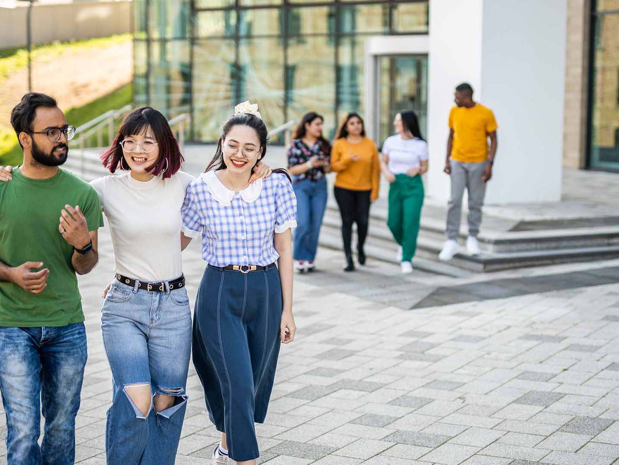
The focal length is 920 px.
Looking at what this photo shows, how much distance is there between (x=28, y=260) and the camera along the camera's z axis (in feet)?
12.0

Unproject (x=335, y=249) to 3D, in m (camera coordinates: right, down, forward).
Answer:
(0.34, 0.22, 12.05)

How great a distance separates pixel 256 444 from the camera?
159 inches

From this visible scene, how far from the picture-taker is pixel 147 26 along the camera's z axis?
26.6 m

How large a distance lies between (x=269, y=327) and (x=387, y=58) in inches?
736

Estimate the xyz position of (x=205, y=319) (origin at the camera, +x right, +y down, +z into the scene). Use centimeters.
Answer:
(-45, 37, 398)

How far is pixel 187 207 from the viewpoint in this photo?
410 centimetres

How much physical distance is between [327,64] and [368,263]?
46.0ft

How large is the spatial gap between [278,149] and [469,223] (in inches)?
570

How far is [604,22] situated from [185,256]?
12074 millimetres

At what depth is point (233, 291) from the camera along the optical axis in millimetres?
3970

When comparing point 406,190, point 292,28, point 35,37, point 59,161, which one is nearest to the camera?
point 59,161

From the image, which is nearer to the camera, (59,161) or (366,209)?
(59,161)

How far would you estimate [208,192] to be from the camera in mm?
4063

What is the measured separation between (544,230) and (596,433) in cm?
626

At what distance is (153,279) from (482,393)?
9.03 ft

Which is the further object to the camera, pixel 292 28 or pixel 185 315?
pixel 292 28

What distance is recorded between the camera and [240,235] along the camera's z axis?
400 cm

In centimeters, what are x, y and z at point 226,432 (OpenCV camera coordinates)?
(-36, 87, 403)

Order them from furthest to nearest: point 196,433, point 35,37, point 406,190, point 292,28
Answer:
point 35,37, point 292,28, point 406,190, point 196,433

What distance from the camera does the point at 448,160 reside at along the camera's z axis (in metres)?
10.2

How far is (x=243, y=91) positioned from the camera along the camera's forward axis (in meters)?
25.4
